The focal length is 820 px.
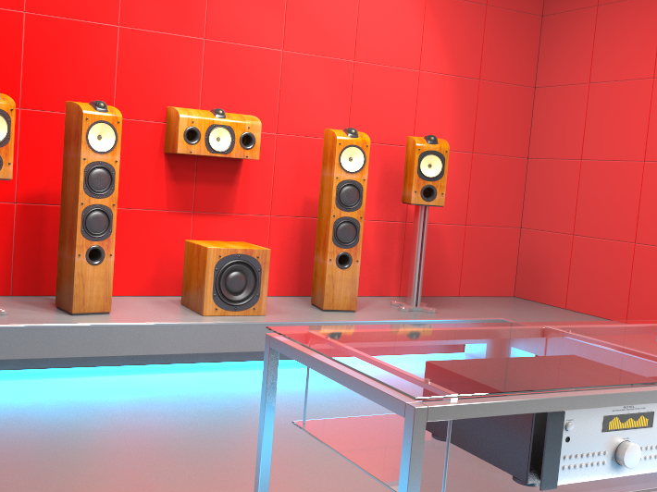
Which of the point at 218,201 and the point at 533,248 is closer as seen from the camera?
the point at 218,201

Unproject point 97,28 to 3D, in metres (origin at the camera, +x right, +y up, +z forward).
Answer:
(-1.25, 1.18, 4.37)

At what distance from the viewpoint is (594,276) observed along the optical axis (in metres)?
5.40

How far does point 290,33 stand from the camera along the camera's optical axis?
4.94 m

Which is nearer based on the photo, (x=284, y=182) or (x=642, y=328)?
(x=642, y=328)

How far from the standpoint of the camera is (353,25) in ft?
16.9

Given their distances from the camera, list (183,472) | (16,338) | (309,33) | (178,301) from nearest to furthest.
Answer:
(183,472) → (16,338) → (178,301) → (309,33)

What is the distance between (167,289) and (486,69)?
2663mm

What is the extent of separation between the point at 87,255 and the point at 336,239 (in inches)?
55.8

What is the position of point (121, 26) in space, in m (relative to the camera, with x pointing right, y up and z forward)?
(-1.13, 1.21, 4.44)

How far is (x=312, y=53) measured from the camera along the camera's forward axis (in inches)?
198

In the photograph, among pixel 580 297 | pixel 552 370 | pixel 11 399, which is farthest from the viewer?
pixel 580 297

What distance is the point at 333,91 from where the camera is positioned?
5125 mm

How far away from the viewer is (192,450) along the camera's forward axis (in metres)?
2.93

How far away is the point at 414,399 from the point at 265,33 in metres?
3.91

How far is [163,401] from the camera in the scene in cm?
350

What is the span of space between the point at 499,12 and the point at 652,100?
124cm

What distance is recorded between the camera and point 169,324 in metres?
3.93

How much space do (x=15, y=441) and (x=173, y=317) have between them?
134 cm

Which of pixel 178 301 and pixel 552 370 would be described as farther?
pixel 178 301

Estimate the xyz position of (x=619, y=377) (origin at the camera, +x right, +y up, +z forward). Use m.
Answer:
(0.54, -0.24, 1.55)

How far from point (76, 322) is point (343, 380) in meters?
2.61

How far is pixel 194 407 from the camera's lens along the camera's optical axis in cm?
346
